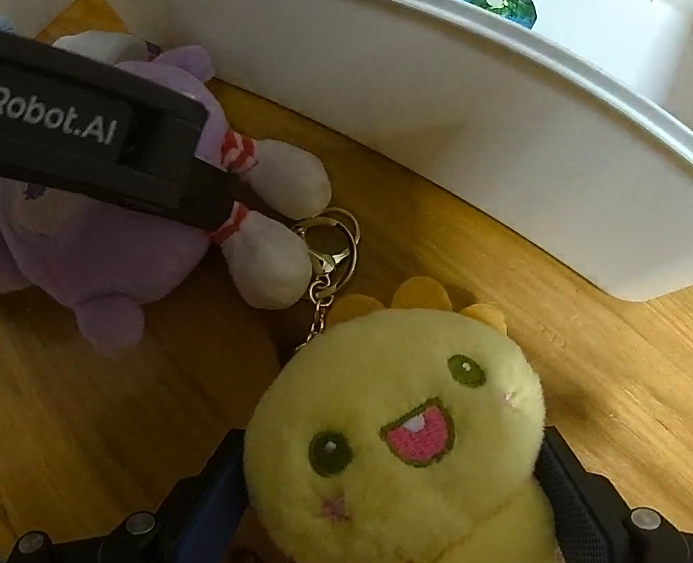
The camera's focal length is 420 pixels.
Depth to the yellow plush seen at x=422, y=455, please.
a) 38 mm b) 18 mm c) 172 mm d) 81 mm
d)
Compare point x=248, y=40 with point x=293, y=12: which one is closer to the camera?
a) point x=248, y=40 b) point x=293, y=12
b)
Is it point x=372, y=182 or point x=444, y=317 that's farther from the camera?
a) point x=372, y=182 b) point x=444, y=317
a)
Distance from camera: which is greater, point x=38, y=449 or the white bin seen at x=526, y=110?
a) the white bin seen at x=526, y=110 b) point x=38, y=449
b)
